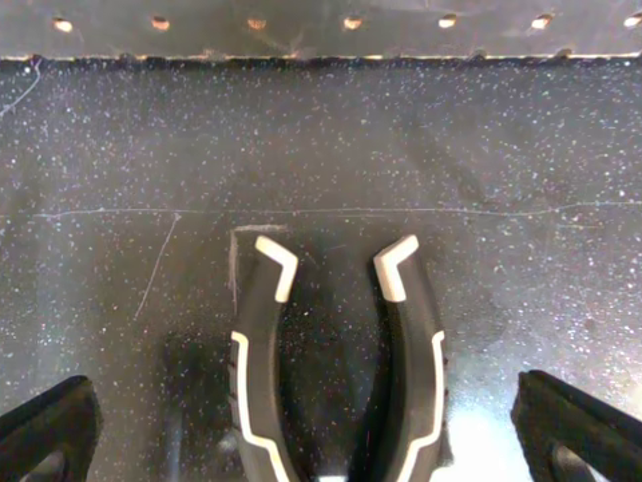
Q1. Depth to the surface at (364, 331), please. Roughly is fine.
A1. 0.13 m.

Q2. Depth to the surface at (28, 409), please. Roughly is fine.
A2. 0.08 m.

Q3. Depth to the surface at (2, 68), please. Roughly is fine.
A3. 0.12 m.

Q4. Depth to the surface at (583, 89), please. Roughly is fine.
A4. 0.14 m.

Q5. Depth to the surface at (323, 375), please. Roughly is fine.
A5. 0.12 m.

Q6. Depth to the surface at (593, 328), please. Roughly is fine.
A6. 0.13 m.

